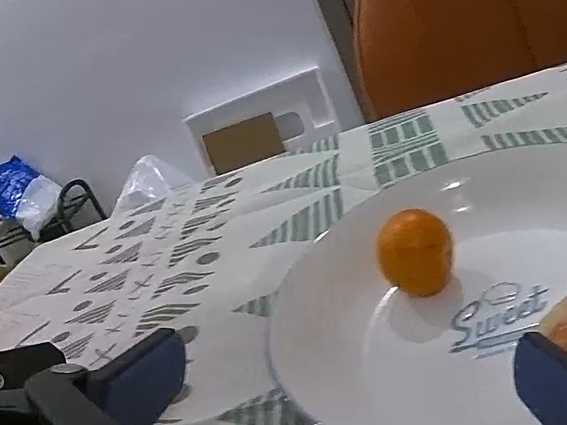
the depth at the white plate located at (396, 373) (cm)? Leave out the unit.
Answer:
25.2
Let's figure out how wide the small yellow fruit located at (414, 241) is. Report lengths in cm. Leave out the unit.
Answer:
3.7
